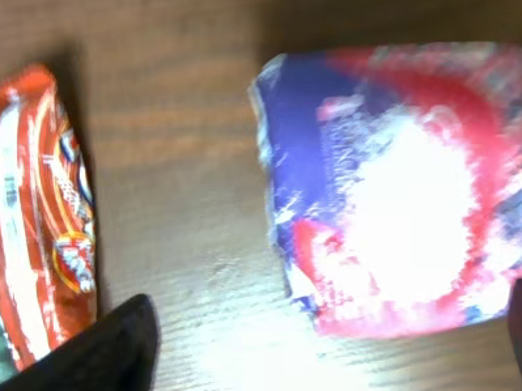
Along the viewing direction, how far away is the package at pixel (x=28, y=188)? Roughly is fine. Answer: Approximately 200 mm.
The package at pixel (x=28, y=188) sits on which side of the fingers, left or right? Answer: Left.
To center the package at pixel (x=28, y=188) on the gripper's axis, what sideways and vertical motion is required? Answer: 140 mm left; 21 mm down.
